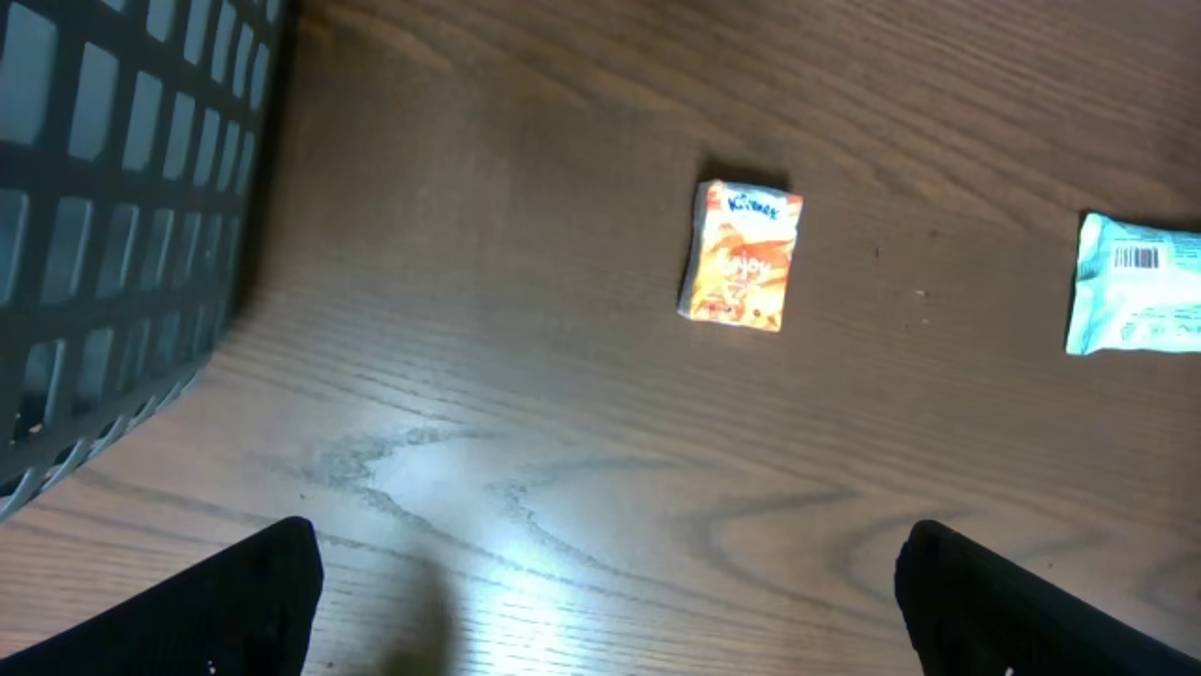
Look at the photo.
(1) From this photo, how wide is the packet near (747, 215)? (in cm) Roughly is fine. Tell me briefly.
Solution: I'd put it at 5 cm.
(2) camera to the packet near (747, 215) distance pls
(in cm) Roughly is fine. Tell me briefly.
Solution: Looks like 31 cm.
